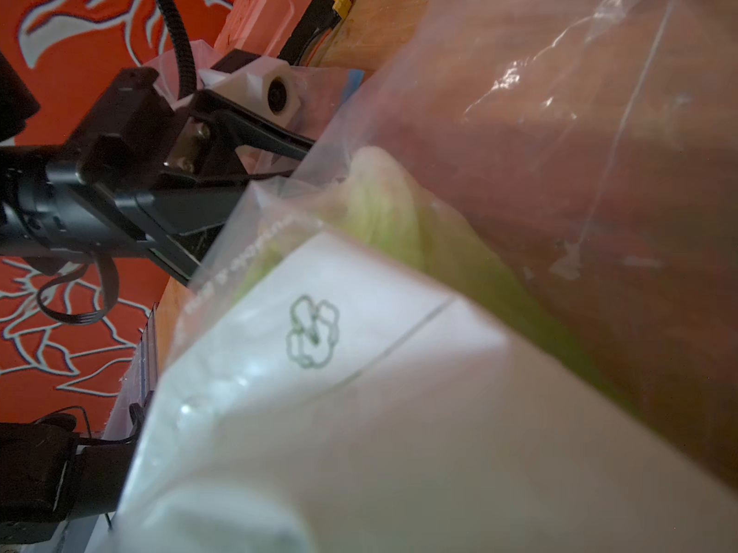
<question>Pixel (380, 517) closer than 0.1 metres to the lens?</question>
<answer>Yep</answer>
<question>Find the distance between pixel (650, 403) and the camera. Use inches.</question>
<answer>About 3.4 inches</answer>
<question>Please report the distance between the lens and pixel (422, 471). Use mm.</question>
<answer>About 68 millimetres</answer>
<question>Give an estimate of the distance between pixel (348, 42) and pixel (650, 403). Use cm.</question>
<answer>About 31.9 centimetres</answer>
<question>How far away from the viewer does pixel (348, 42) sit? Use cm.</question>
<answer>About 27.9 centimetres</answer>
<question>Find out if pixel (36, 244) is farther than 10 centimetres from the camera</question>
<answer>Yep</answer>
